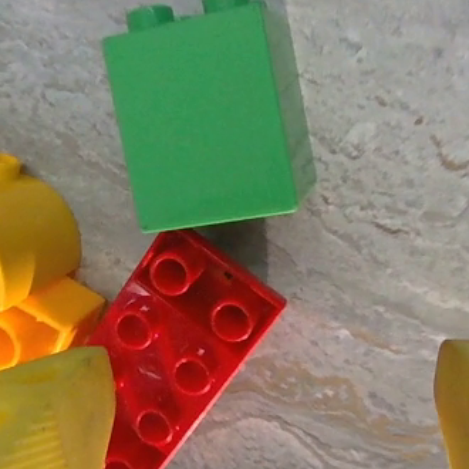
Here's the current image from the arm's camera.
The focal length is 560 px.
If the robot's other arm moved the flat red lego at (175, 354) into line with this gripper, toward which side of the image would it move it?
Right.

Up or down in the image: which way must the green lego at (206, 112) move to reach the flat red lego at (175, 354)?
Down.

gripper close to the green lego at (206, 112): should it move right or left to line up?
Left.

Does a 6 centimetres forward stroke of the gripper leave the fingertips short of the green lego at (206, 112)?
No.

